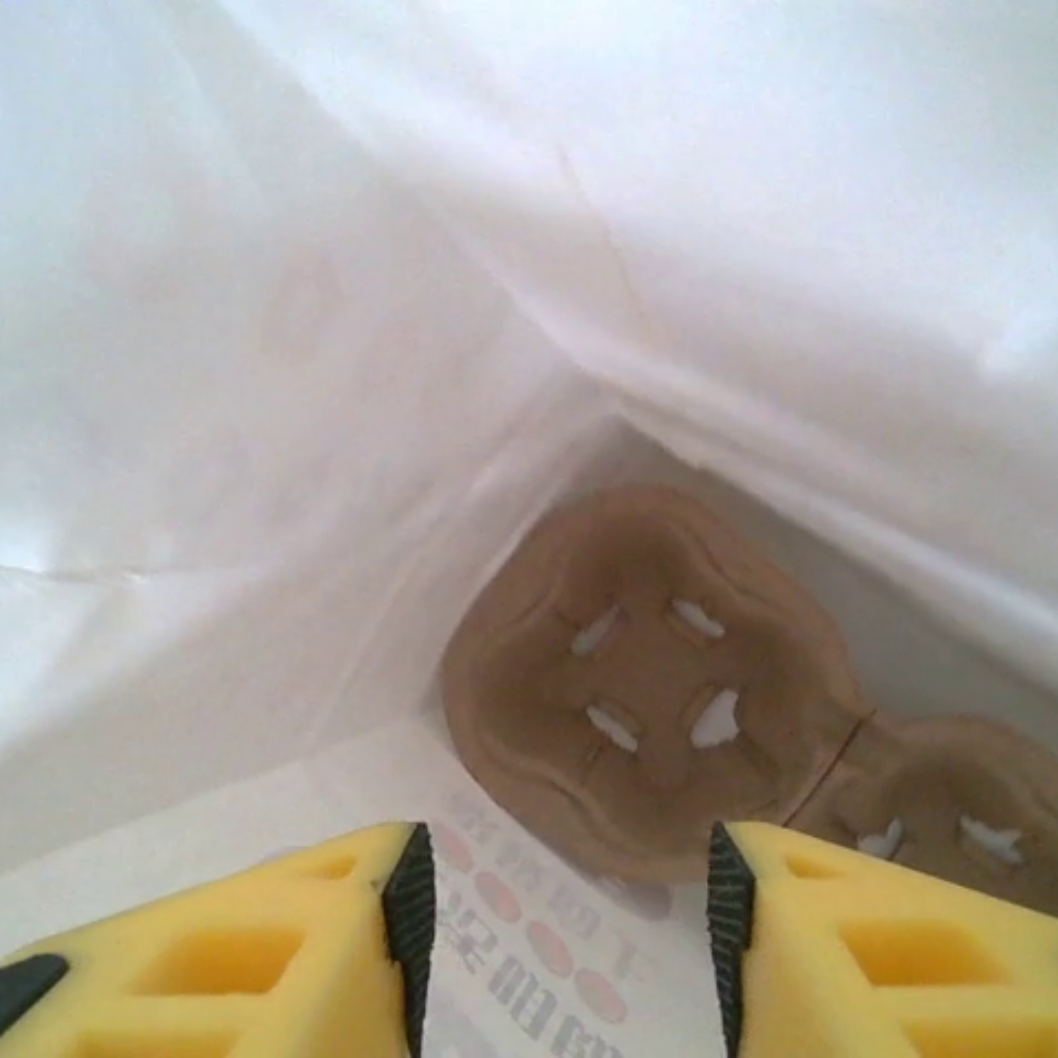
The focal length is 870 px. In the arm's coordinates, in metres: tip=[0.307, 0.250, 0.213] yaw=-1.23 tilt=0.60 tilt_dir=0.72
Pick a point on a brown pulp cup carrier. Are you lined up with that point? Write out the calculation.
Brown pulp cup carrier: pixel (739, 726)
Spot straight below the gripper: (711, 706)
Gap right in the image ≈ 0.008 m
Gap up in the image ≈ -0.006 m
Image right, in the arm's axes = (cos(yaw), sin(yaw)) = (cos(-1.23), sin(-1.23)) = (0.334, -0.942)
Image up, in the arm's axes = (-sin(yaw), cos(yaw)) = (0.942, 0.334)
Move = gap right × image right + gap up × image up = 0.008 × (0.334, -0.942) + (-0.006) × (0.942, 0.334) = (-0.003, -0.010) m
Target = tip + move = (0.307, 0.250) + (-0.003, -0.010) = (0.304, 0.240) m
Distance to move = √((-0.003)² + (-0.010)²) = 0.010 m
Lined up (within 0.02 m)? 0.010 < 0.02, so yes
